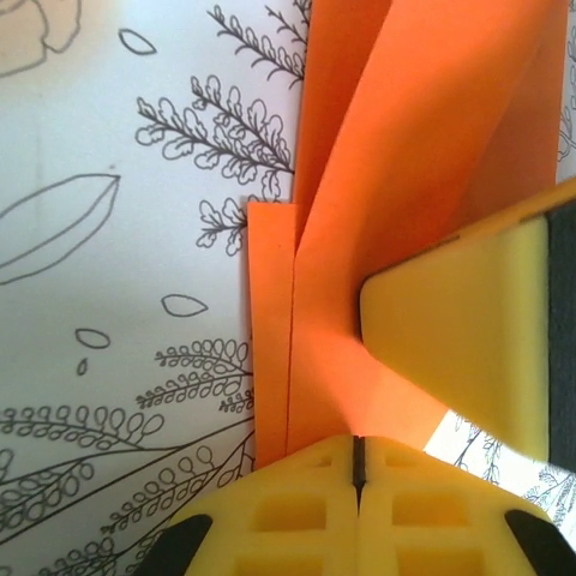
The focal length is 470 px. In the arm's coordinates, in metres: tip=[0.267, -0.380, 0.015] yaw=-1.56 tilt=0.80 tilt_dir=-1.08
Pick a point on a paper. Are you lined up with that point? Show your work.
Paper: at (126, 125)
Where the gripper would land, going straight down: (346, 454)
Gap right in the picture ≈ -0.039 m
Gap up in the picture ≈ 0.060 m
Picture right, in the arm's axes = (cos(yaw), sin(yaw)) = (cos(-1.56), sin(-1.56)) = (0.011, -1.000)
Picture up, in the arm's axes = (-sin(yaw), cos(yaw)) = (1.000, 0.011)
Move = gap right × picture right + gap up × picture up = -0.039 × (0.011, -1.000) + 0.060 × (1.000, 0.011) = (0.060, 0.040) m
Goal = tip + move = (0.267, -0.380) + (0.060, 0.040) = (0.327, -0.340) m
Distance to move = √(0.060² + 0.040²) = 0.072 m
Lined up (within 0.02 m)? 0.072 ≥ 0.02, so no
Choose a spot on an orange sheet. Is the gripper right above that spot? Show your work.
Orange sheet: at (457, 77)
Where the gripper would land, going straight down: (346, 454)
Gap right in the picture ≈ 0.026 m
Gap up in the picture ≈ 0.078 m
Picture right, in the arm's axes = (cos(yaw), sin(yaw)) = (cos(-1.56), sin(-1.56)) = (0.011, -1.000)
Picture up, in the arm's axes = (-sin(yaw), cos(yaw)) = (1.000, 0.011)
Move = gap right × picture right + gap up × picture up = 0.026 × (0.011, -1.000) + 0.078 × (1.000, 0.011) = (0.078, -0.025) m
Goal = tip + move = (0.267, -0.380) + (0.078, -0.025) = (0.345, -0.405) m
Distance to move = √(0.078² + (-0.025)²) = 0.082 m
Lined up (within 0.02 m)? 0.082 ≥ 0.02, so no
